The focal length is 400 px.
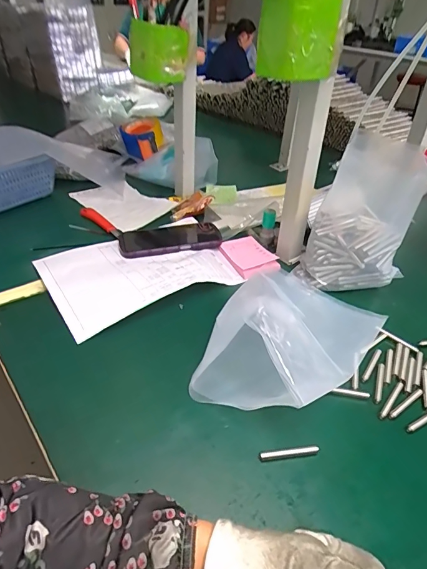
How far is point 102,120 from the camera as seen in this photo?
1201mm

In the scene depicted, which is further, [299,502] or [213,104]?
[213,104]

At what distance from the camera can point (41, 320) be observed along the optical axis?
540mm

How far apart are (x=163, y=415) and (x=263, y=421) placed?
0.351 ft

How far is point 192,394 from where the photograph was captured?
1.456 feet

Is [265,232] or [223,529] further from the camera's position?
[265,232]

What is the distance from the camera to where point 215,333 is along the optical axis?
0.464m

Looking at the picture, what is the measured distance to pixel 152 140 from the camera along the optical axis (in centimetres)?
98.6

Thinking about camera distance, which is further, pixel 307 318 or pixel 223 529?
pixel 307 318

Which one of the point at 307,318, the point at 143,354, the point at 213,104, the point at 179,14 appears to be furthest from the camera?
the point at 213,104

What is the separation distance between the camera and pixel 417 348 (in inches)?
20.36

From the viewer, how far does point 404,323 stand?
60.0 centimetres

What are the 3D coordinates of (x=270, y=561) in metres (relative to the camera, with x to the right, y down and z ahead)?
(0.038, 0.184, 0.264)

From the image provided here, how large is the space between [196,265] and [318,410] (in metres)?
0.289

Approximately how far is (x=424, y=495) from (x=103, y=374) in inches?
13.89

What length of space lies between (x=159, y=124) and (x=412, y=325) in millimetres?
832

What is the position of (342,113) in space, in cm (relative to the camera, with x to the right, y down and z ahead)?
(36.9, -49.0, 114.3)

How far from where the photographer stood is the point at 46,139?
882mm

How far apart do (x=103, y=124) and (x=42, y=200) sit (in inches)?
18.50

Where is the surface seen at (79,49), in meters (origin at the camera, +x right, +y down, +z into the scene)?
(-0.558, -0.979, 1.662)

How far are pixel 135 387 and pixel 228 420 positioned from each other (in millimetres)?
114

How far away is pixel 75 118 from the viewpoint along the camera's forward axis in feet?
5.038

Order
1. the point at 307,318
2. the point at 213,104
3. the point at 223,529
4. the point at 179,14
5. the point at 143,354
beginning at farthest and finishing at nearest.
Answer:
1. the point at 213,104
2. the point at 179,14
3. the point at 307,318
4. the point at 143,354
5. the point at 223,529
